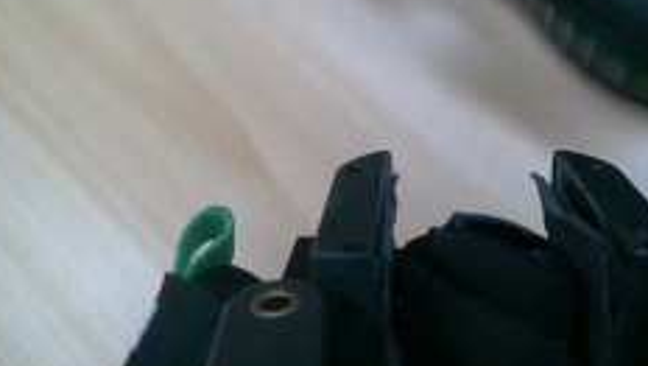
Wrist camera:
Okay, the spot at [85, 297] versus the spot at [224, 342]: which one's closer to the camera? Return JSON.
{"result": "spot at [224, 342]"}
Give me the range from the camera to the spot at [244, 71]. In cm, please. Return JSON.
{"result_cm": 19.4}
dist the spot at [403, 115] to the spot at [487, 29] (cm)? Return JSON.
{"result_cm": 4.0}
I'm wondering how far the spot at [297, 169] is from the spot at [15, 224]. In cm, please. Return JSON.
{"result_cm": 8.3}
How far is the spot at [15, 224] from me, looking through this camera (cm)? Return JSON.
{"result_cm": 19.1}
